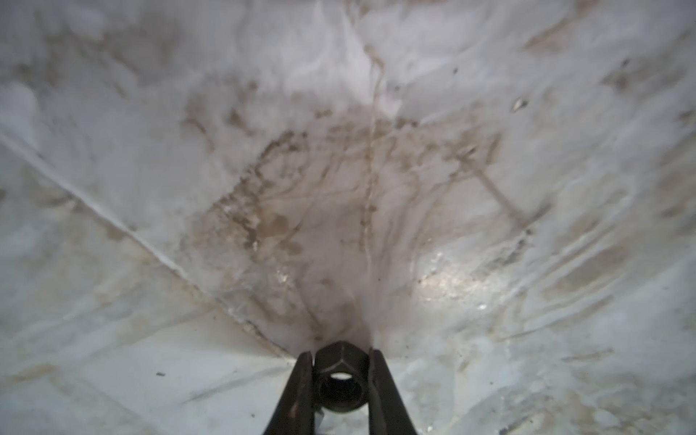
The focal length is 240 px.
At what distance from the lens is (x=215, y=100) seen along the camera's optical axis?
7.3 cm

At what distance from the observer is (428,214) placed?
81 millimetres

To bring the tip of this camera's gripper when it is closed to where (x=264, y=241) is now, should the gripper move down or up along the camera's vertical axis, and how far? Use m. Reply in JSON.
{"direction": "up", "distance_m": 0.047}

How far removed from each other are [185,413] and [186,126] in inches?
4.84

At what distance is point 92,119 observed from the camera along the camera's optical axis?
0.252ft

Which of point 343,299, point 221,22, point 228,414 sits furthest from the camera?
point 228,414

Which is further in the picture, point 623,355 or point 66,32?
point 623,355

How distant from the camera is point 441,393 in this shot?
0.348ft

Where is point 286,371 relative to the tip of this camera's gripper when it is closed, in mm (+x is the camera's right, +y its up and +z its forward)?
(-24, -6, 12)

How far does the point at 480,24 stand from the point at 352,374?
0.345 ft

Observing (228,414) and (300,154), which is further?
(228,414)

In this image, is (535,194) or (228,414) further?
(228,414)

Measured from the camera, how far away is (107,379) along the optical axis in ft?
0.370

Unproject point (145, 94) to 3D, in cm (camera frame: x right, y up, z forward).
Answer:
(-6.0, 3.8, 7.4)

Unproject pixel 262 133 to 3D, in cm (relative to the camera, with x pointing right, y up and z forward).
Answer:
(-2.5, 2.8, 7.6)

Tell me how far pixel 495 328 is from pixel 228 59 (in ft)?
0.409

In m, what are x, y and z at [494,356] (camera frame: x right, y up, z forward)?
(0.061, -0.048, 0.098)

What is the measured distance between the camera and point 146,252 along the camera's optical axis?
0.091m

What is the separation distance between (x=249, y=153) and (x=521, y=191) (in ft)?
0.287

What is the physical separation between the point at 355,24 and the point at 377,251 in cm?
6.3

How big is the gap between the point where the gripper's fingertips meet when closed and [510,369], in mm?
69

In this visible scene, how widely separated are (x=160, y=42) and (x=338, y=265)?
0.082 metres

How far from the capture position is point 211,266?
0.300ft

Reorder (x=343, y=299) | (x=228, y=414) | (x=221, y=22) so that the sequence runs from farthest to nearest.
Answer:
(x=228, y=414) → (x=343, y=299) → (x=221, y=22)

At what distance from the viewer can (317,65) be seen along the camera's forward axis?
6.9cm

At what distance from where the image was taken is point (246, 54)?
69 millimetres

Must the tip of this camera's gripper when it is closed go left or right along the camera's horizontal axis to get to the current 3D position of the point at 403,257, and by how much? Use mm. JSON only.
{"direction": "right", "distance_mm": 22}
